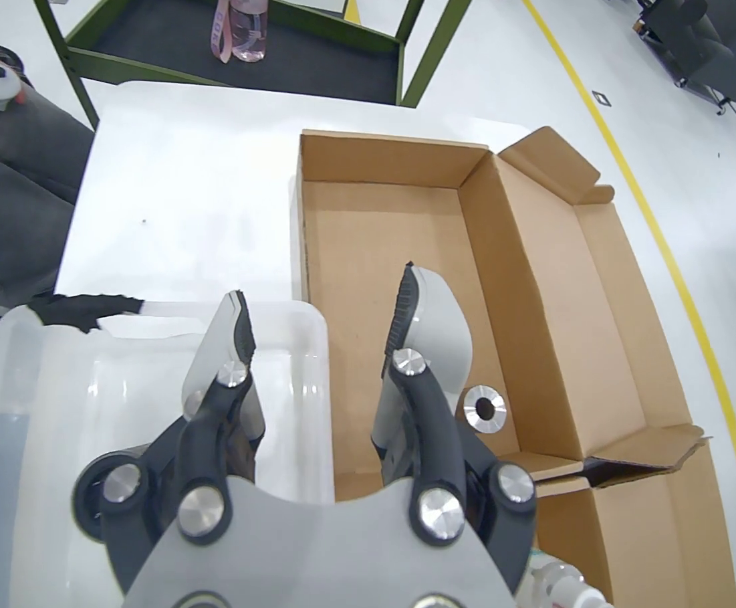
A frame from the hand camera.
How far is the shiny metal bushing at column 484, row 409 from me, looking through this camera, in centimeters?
Depth: 28.0 cm.

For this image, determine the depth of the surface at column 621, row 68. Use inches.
The camera is 85.6 in from the surface at column 621, row 68.

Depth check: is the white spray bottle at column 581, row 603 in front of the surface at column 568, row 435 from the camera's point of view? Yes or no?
Yes.

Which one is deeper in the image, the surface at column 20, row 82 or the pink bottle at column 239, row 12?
The more distant is the pink bottle at column 239, row 12.

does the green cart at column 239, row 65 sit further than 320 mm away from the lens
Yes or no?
Yes.

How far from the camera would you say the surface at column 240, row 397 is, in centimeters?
About 8.1 cm from the camera.

